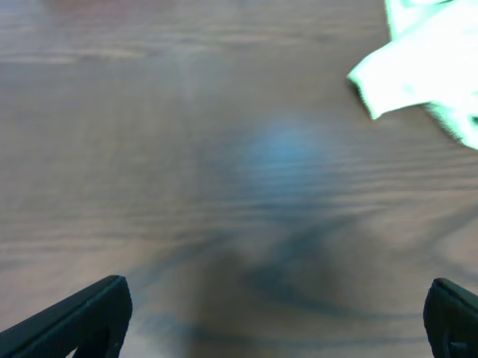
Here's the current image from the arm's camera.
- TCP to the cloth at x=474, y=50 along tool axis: 0.254 m
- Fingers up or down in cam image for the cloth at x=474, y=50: up
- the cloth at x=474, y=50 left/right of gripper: right
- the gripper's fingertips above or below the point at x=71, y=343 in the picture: above
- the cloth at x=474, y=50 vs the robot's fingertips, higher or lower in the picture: higher
